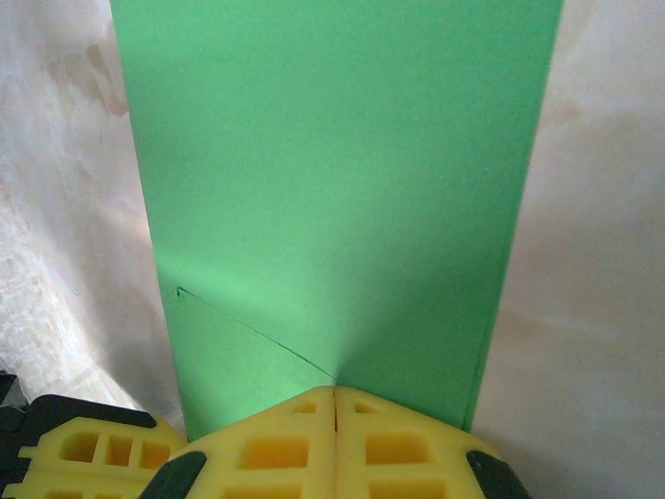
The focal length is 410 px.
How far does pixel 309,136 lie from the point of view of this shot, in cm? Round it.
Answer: Pixel 309,136 sits about 8 cm away.
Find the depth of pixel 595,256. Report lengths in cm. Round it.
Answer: About 5 cm.
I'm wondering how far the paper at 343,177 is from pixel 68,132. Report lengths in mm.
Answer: Best guess: 131 mm.
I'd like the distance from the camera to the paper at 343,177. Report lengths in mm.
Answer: I'd say 75 mm.
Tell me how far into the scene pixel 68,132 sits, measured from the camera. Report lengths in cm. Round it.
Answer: 15 cm, roughly.
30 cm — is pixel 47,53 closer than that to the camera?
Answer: yes
